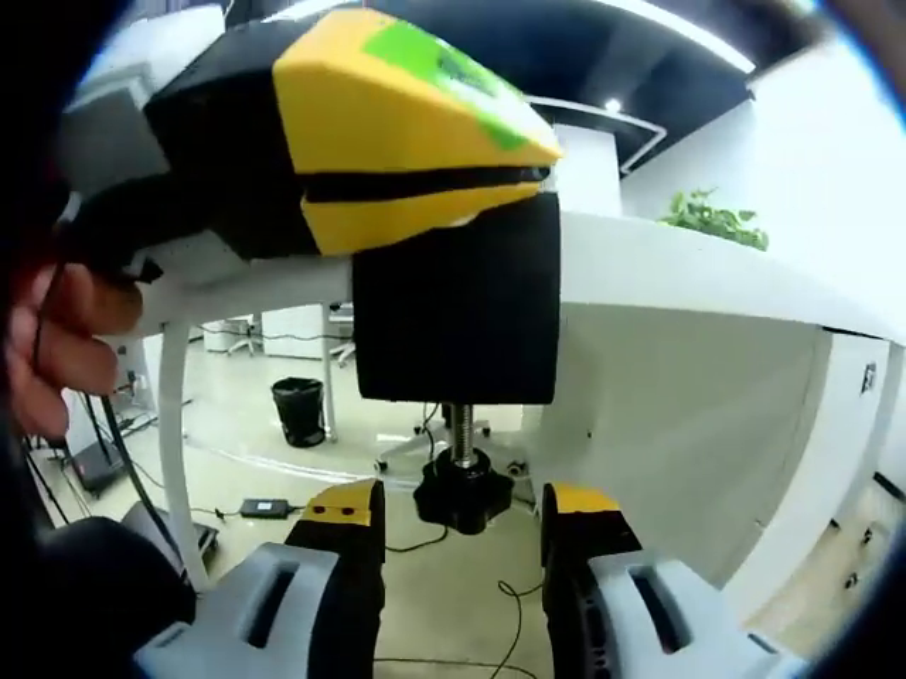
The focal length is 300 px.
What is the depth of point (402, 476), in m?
1.067
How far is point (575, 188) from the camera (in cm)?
262.1
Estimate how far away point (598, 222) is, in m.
0.064
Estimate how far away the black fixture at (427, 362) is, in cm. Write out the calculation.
Real span ≈ 4.7 cm
Endpoints: (357, 362), (555, 362)
Apparent span = 555 − 357 = 198 px
Depth = focal length × real span ÷ apparent span = 300 × 4.7 ÷ 198 = 7.1 cm
